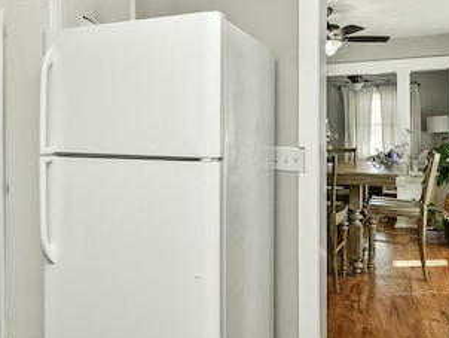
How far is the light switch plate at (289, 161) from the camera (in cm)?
242.0
